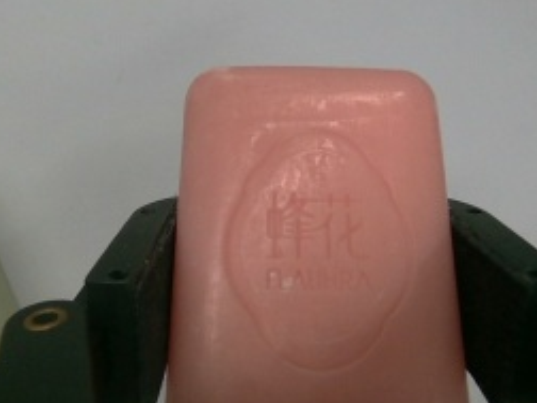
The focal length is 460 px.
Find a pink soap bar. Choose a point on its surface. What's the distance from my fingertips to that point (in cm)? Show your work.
Where the fingertips would meet: at (295, 235), depth ≈ 11.4 cm
Pink soap bar: at (316, 374), depth ≈ 7.4 cm
Forward = object depth − fingertip depth = 7.4 − 11.4 = -4.0 cm
Right of the fingertips ≈ 0.0 cm
Down from the fingertips ≈ 2.0 cm
Total distance = √(forward² + right² + down²) = √((-4.0)² + 0.0² + 2.0²) = 4.5 cm
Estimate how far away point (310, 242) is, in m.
0.079
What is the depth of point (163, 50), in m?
0.229
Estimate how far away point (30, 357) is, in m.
0.058
